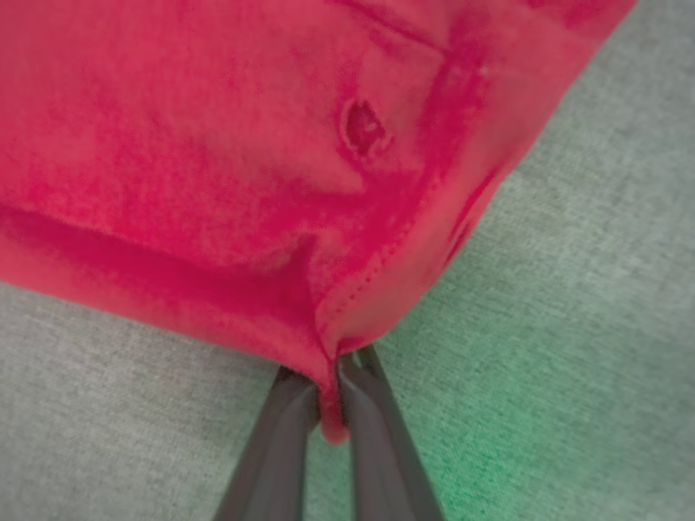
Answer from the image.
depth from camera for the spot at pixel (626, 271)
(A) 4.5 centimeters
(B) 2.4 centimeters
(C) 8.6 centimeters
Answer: (C) 8.6 centimeters
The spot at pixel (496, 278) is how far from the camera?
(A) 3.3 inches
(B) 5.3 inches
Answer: (A) 3.3 inches
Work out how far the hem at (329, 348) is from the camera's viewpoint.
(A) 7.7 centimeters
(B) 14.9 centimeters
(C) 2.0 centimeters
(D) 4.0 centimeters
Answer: (A) 7.7 centimeters
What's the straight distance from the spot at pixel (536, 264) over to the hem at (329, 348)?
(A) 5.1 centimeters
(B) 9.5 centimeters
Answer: (A) 5.1 centimeters
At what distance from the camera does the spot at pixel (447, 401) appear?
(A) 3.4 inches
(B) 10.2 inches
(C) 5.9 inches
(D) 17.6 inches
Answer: (A) 3.4 inches
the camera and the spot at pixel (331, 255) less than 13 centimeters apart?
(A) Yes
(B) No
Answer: (A) Yes
